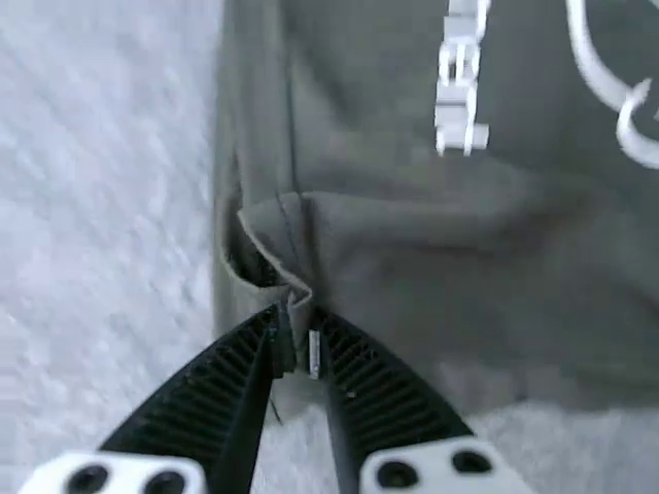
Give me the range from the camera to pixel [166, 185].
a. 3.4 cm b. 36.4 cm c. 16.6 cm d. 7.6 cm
c
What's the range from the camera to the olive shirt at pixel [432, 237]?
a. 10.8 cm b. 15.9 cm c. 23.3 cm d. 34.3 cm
b
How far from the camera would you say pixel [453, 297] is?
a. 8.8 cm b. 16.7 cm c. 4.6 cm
b
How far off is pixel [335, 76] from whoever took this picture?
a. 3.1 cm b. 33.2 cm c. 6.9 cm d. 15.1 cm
d
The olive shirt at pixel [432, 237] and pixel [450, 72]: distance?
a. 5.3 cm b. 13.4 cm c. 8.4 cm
a
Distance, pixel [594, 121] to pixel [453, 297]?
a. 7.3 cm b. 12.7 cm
a
